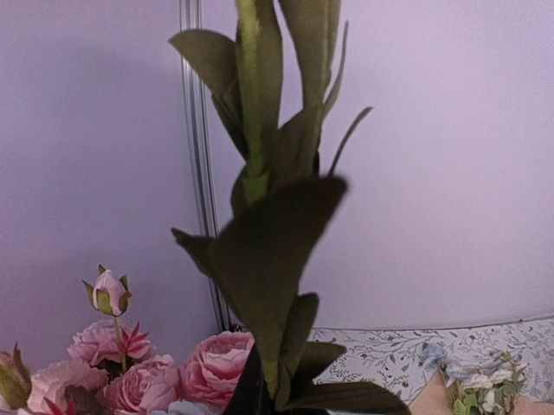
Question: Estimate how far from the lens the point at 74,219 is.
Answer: 0.271m

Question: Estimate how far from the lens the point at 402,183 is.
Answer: 0.545m

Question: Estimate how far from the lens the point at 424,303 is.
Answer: 0.649m

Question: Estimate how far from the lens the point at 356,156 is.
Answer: 0.539m

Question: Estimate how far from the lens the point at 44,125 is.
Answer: 0.224m

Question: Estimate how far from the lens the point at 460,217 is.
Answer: 0.551m

